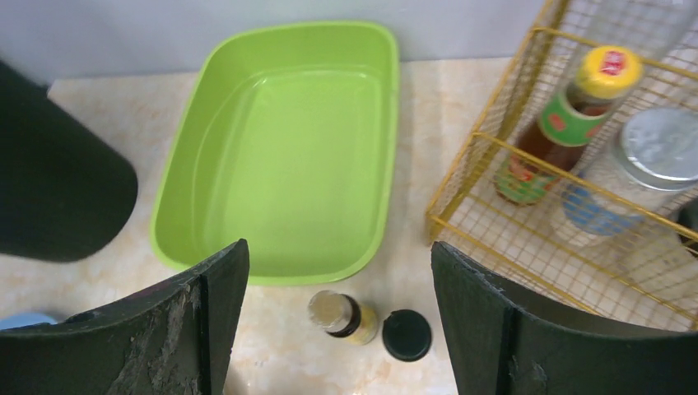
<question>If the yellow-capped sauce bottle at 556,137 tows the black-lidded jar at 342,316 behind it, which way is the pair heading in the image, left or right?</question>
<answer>Right.</answer>
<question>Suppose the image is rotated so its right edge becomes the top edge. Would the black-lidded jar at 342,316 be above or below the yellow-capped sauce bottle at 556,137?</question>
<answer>Below.</answer>
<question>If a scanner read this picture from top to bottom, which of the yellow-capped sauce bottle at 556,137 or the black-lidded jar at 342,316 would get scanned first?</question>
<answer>The yellow-capped sauce bottle.</answer>
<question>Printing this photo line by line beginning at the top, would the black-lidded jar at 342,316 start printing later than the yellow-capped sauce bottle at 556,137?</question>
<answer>Yes.</answer>
